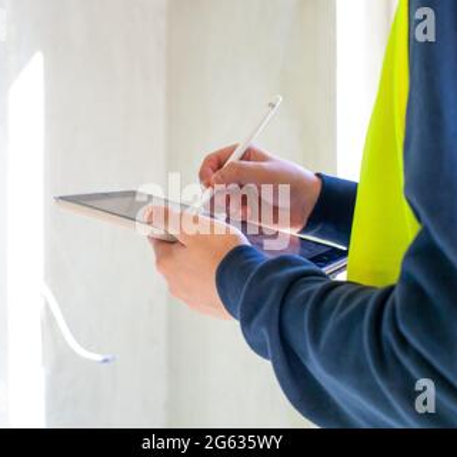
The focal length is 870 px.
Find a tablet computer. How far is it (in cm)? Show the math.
Location: (256, 236)
Endpoints: (56, 199), (344, 259)
Apparent size = sqrt((344 - 56)^2 + (259 - 199)^2) = 294 px
Actual size ≈ 25.9 cm
Distance = focal length * actual size / apparent size = 870 * 25.9 / 294 = 76.6 cm
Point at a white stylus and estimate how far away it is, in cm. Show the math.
Location: (244, 146)
Endpoints: (197, 209), (282, 97)
Apparent size = sqrt((282 - 197)^2 + (209 - 97)^2) = 141 px
Actual size ≈ 13.5 cm
Distance = focal length * actual size / apparent size = 870 * 13.5 / 141 = 83.3 cm
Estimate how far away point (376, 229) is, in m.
0.59
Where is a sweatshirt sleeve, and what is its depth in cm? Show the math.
Location: (333, 212)
Endpoints: (326, 240), (340, 179)
Apparent size = sqrt((340 - 326)^2 + (240 - 179)^2) = 63 px
Actual size ≈ 5.8 cm
Distance = focal length * actual size / apparent size = 870 * 5.8 / 63 = 80.1 cm
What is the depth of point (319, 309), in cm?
55.3
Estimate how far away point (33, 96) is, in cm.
104.1
